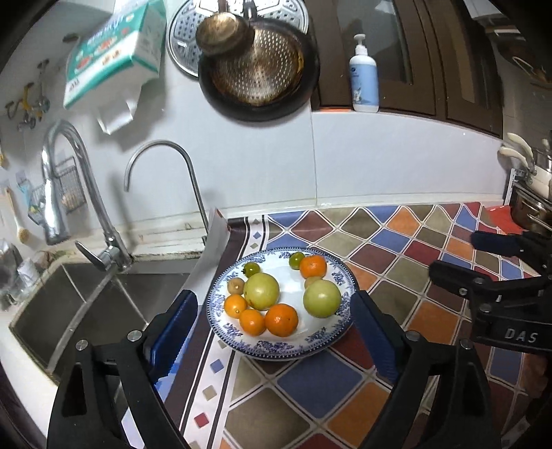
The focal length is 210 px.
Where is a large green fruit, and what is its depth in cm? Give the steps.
Pixel: (261, 289)
Opposite edges: (247, 301), (276, 280)
Apparent size = sqrt((276 - 247)**2 + (301 - 280)**2) = 36 px
Actual size ~ 4.6 cm
Distance from the camera = focal length * actual size / apparent size = 210 * 4.6 / 36 = 26.8 cm
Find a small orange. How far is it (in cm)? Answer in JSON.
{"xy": [280, 318], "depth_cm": 22.1}
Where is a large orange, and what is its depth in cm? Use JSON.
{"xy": [252, 322], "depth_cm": 23.2}
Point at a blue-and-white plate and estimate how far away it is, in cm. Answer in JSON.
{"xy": [313, 334], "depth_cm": 22.4}
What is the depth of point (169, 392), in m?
0.176
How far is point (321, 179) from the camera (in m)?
0.419
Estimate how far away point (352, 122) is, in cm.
35.4
